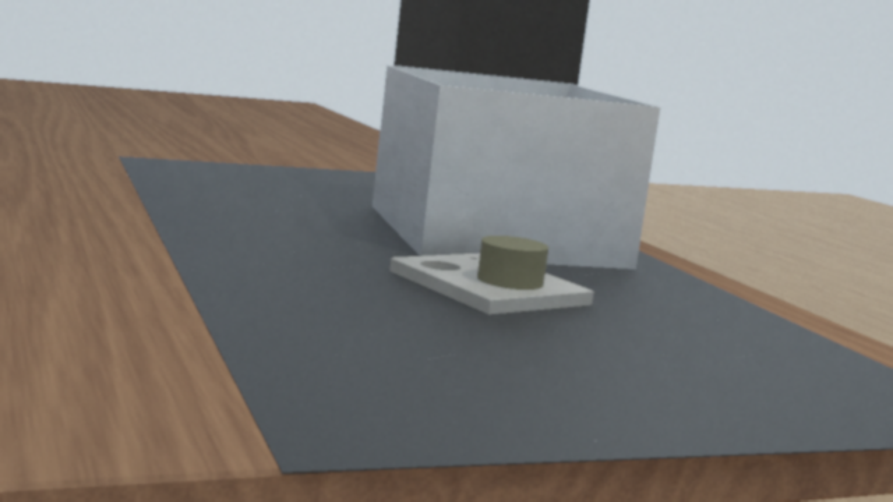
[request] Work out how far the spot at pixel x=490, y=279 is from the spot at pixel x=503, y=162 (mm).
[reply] 120mm
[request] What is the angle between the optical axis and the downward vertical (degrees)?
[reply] 78 deg
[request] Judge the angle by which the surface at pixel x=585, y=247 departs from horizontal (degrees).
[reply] 90 deg
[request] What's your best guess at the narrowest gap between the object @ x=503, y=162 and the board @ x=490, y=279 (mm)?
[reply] 13mm
